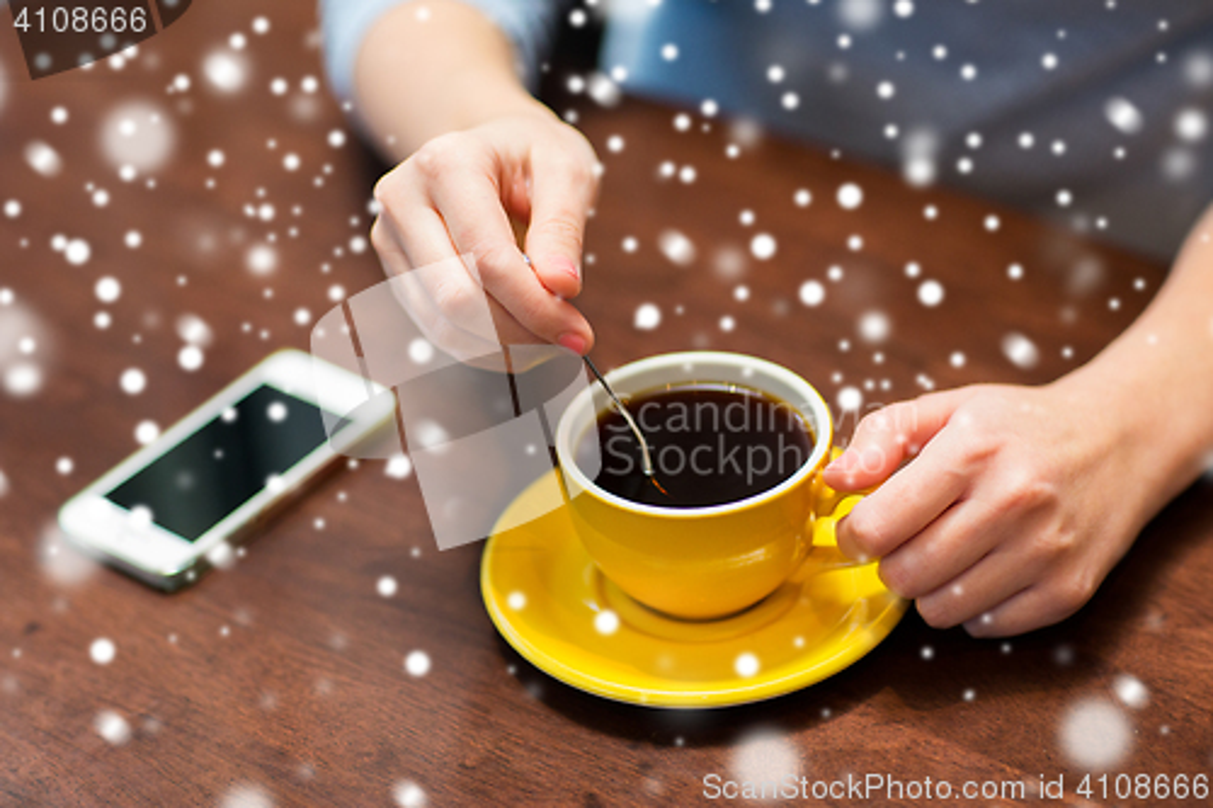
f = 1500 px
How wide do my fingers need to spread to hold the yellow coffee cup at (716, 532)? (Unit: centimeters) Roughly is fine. 10 cm
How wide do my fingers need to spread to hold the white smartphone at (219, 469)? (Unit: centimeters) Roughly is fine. 5 cm
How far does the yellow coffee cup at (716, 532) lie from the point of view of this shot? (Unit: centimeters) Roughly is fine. 47 cm
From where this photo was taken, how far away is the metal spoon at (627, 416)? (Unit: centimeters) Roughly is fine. 51 cm
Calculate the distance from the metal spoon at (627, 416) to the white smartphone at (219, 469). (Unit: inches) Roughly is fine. 6 in
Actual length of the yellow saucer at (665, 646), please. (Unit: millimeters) 129 mm
